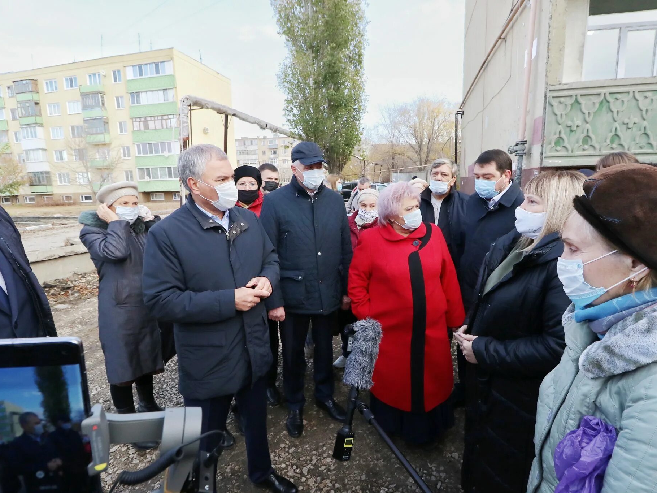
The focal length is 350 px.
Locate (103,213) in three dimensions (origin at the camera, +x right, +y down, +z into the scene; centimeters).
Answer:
(-160, -23, 259)

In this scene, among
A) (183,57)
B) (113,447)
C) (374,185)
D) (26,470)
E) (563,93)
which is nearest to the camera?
(26,470)

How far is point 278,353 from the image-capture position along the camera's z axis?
3.93 meters

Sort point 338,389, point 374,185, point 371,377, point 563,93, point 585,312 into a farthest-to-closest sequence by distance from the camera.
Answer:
point 374,185, point 563,93, point 338,389, point 371,377, point 585,312

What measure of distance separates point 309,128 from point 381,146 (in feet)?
104

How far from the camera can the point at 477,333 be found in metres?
1.87

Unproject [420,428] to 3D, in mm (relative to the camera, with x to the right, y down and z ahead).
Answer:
(650, 1280, 2460)

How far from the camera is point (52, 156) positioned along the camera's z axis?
3810cm

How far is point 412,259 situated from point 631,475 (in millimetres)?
1638

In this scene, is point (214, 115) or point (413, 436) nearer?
point (413, 436)

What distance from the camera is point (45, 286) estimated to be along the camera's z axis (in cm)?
631

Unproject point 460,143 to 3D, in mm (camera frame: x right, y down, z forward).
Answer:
(6200, -4821, 16240)

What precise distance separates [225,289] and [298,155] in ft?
4.50

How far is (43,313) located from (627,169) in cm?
276

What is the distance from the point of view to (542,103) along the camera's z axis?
5335mm

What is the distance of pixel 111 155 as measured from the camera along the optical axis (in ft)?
113

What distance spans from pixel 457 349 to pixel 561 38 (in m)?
4.85

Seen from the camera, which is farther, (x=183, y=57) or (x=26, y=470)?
(x=183, y=57)

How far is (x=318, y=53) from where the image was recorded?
1855cm

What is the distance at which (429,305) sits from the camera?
234 cm

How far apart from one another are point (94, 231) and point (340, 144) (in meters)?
18.0

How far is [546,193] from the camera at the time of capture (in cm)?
175
